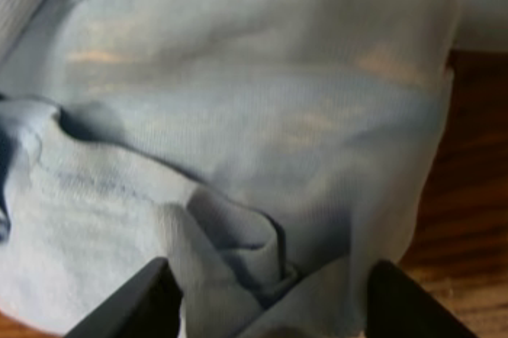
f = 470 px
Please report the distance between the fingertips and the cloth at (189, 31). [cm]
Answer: 5.3
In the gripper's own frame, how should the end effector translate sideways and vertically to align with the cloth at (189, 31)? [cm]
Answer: left: 1.3 and up: 5.1
